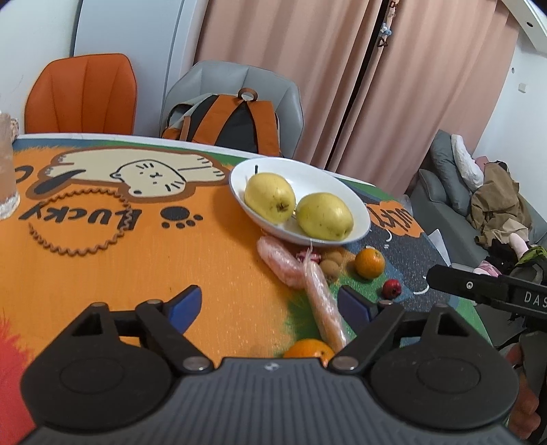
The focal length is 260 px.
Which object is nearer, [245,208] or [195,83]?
[245,208]

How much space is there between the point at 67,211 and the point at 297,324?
11.86 inches

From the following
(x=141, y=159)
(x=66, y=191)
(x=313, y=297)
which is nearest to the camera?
(x=313, y=297)

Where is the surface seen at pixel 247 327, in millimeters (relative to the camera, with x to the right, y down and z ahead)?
(-20, 86, 210)

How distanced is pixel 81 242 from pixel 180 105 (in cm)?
62.3

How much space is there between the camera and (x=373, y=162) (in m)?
1.717

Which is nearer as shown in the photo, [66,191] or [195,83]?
[66,191]

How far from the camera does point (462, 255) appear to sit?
4.232ft

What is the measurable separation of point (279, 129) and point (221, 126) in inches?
7.75

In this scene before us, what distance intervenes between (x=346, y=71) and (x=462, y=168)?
1.199 m

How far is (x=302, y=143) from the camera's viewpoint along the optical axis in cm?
159.5

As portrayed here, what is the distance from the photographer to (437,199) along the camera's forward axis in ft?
5.500

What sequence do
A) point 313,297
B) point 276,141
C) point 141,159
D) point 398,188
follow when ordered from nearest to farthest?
point 313,297, point 141,159, point 276,141, point 398,188

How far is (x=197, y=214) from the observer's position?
1.013ft

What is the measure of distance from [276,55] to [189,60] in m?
0.491

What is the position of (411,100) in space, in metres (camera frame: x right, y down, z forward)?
(0.987, -0.890, 1.413)

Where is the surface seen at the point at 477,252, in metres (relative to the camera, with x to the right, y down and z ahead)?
(1.341, 0.156, 1.238)

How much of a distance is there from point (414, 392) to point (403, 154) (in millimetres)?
2019

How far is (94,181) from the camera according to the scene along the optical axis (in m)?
0.301

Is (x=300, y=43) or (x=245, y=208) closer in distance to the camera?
(x=245, y=208)

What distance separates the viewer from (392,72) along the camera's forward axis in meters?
1.264

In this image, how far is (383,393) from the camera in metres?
0.046

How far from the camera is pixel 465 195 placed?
61.20 inches
